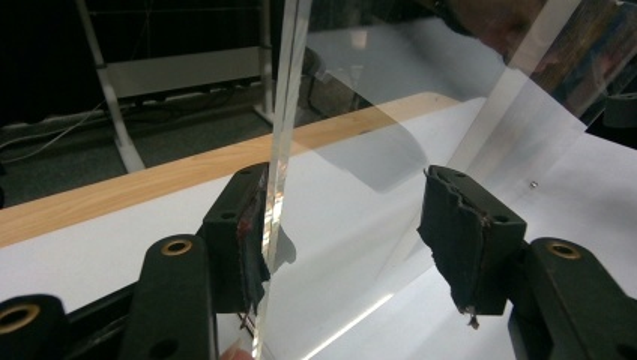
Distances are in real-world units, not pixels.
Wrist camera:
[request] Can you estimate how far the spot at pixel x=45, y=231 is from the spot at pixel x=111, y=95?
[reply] Approximately 135 centimetres.
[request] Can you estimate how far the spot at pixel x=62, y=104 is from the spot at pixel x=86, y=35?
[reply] Approximately 60 centimetres.
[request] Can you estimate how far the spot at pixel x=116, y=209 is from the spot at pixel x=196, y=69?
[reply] Approximately 152 centimetres.
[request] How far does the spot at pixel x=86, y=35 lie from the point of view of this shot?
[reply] Approximately 127 centimetres.
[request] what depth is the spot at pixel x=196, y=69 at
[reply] Somewhere near 165 centimetres.
